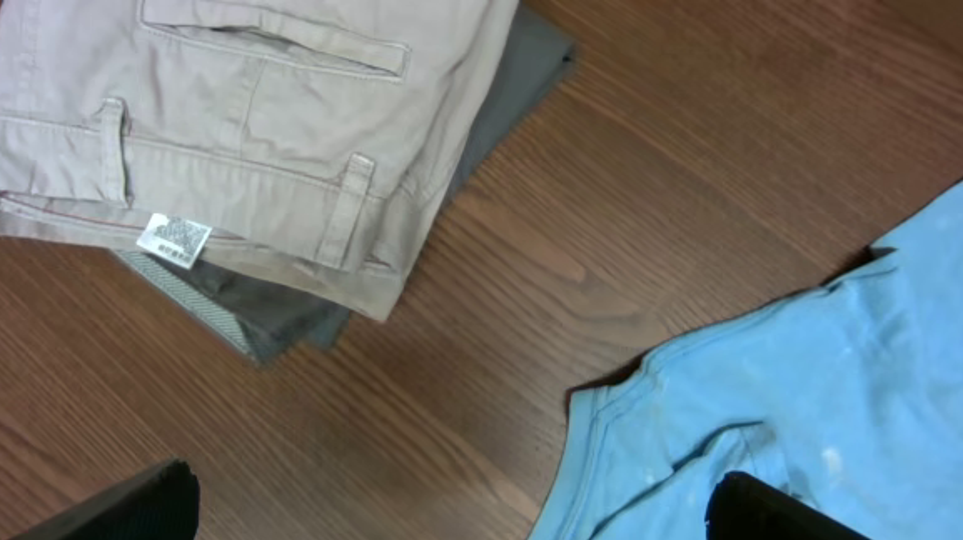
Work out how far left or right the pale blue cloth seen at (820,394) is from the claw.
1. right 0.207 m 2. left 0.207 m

1

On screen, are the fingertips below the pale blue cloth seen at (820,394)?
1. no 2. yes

2

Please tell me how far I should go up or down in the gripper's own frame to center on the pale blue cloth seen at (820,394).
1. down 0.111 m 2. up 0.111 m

1

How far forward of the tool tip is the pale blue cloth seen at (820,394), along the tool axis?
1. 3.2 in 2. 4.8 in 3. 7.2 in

3

